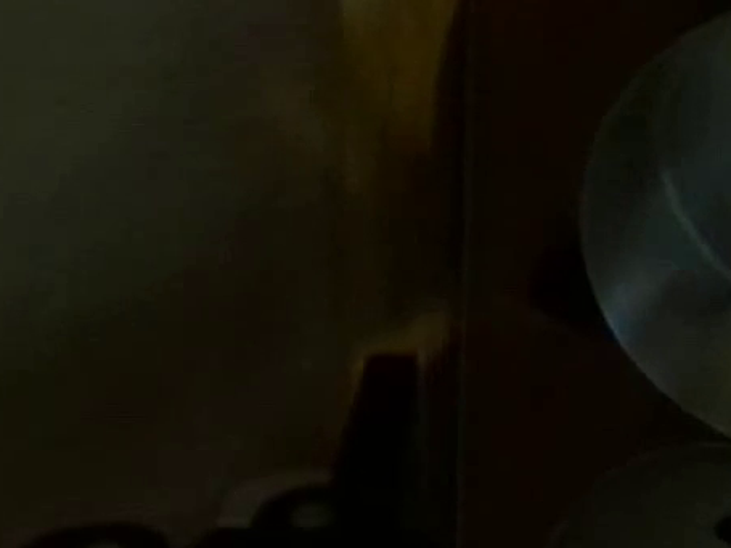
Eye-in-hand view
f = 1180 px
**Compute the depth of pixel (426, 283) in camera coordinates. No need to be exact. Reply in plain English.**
Close to 27 centimeters.

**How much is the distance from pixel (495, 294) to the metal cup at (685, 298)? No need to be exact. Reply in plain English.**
Approximately 7 centimeters.

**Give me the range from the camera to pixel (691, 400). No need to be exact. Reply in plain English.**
Somewhere near 20 centimeters.

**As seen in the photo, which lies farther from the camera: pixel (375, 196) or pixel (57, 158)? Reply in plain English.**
That would be pixel (375, 196).

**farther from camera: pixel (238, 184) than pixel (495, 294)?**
no

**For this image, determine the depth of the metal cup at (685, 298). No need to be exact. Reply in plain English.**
Maybe 22 centimeters.

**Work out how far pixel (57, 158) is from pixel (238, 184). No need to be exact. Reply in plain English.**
roughly 4 centimeters

